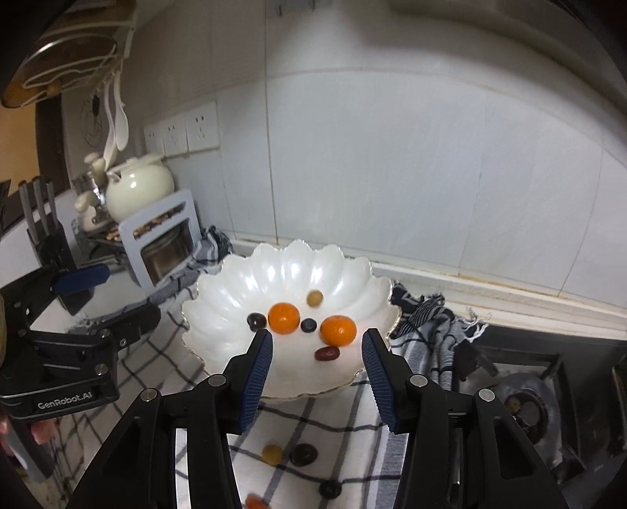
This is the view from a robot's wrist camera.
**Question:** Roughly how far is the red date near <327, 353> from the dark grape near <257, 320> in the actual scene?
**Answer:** 10.8cm.

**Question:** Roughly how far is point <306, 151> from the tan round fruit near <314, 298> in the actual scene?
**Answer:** 23.5cm.

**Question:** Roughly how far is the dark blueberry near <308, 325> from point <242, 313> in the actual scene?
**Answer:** 10.8cm.

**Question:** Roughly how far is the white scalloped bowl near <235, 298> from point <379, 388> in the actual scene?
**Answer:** 31.9cm.

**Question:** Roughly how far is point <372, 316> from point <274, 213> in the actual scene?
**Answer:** 25.4cm.

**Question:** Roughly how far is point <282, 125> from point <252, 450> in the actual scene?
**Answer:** 44.5cm.

